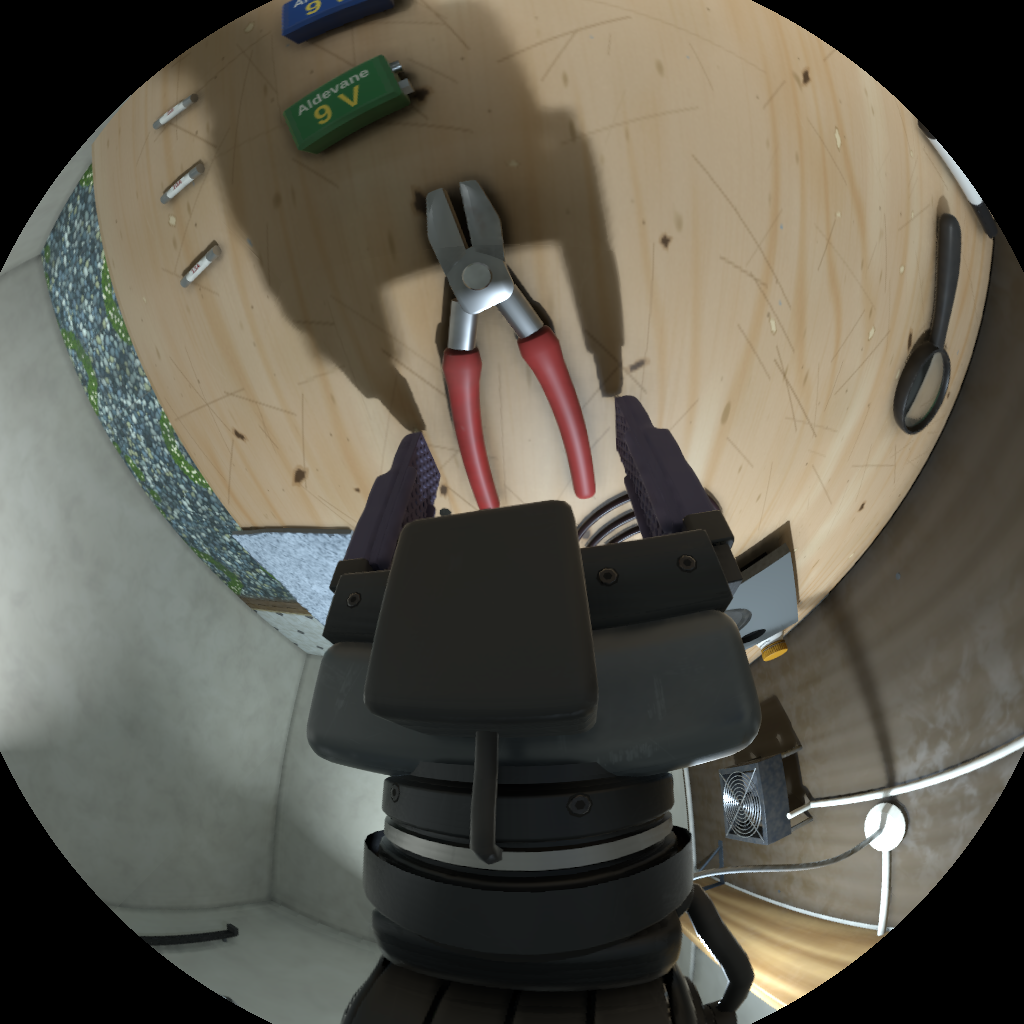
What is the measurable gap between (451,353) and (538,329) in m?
0.038

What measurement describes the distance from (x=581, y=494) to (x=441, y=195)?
0.535 feet

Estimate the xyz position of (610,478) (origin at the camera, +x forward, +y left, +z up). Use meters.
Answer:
(0.198, -0.059, 0.020)

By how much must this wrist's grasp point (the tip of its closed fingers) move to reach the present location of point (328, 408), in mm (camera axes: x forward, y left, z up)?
(7, 104, 22)

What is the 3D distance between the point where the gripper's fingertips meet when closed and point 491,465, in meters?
0.041

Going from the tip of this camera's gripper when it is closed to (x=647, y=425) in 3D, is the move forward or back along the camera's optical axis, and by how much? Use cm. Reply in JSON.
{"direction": "back", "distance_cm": 3.6}

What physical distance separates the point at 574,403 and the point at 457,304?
0.068 metres

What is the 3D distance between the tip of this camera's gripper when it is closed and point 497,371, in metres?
0.034

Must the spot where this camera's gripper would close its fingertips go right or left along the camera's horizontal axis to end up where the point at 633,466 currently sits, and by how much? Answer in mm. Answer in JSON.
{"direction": "right", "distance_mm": 43}

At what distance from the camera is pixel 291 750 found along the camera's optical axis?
1.940m

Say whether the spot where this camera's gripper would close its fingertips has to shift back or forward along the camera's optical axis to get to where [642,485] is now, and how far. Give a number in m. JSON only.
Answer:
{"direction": "back", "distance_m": 0.041}

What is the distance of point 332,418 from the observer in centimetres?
16.6

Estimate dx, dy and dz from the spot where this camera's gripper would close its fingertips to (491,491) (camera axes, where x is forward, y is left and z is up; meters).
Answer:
(0.036, 0.016, -0.023)

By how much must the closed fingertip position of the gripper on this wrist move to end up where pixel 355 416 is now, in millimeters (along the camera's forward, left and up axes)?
(12, 89, 17)

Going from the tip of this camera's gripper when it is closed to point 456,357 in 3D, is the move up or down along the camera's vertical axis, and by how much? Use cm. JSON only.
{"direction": "up", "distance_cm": 3.0}

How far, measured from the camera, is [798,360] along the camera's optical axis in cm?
13.1

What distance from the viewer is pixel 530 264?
0.376ft

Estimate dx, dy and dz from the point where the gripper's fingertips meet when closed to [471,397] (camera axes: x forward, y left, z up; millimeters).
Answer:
(-8, 22, 17)

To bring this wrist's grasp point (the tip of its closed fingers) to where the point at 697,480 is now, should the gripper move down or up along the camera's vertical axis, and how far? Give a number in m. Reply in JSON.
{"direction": "down", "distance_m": 0.025}

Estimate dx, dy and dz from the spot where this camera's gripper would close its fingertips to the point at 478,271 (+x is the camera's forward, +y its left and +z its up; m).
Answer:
(-0.049, 0.017, 0.056)
